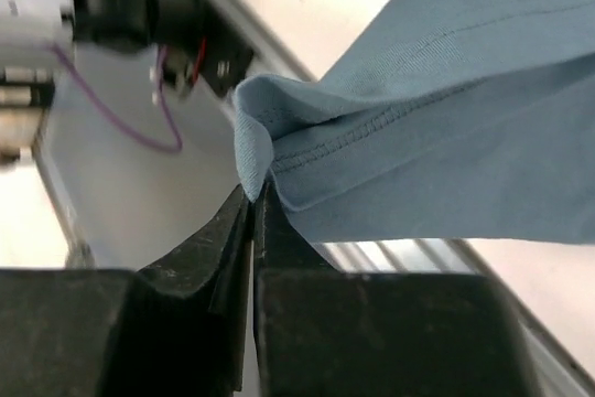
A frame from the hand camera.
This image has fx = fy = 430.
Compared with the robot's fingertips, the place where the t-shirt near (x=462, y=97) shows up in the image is higher.
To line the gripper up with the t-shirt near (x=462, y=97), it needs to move 104 mm to the right.
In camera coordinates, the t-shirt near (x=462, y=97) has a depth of 224 mm.
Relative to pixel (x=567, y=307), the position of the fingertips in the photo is higher.
